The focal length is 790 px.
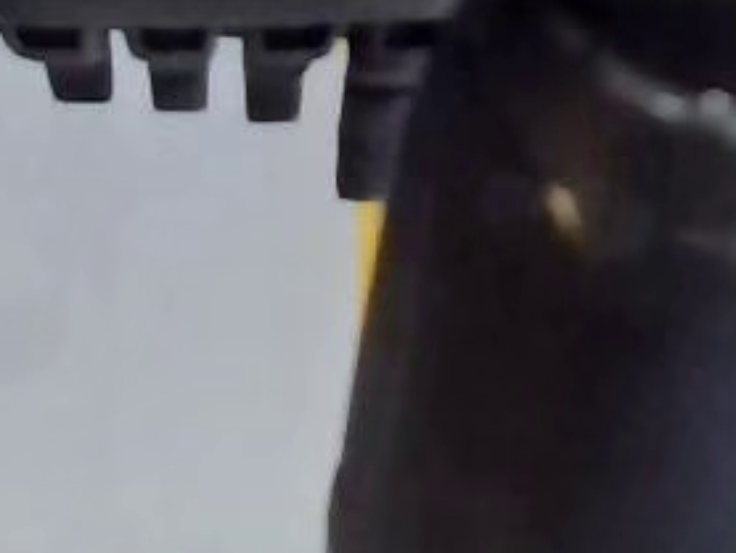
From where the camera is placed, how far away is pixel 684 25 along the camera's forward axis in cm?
4.9

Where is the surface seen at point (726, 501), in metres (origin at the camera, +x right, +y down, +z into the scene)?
(0.019, 0.012, 0.050)

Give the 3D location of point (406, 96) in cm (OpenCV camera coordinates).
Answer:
(0.5, -2.2, 9.8)

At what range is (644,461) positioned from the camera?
49 mm

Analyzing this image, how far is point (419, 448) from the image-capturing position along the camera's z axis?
5.6cm

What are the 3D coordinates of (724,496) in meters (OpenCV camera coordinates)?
(0.019, 0.012, 0.050)

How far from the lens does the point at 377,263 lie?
60mm

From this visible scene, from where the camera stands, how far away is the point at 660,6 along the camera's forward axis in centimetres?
4.9

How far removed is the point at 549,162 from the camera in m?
0.050

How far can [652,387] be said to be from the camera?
4.9 centimetres

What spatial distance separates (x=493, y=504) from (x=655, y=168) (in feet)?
0.075

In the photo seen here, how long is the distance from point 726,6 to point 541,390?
2.5cm

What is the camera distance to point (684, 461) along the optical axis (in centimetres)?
4.9

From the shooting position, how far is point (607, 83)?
0.156ft
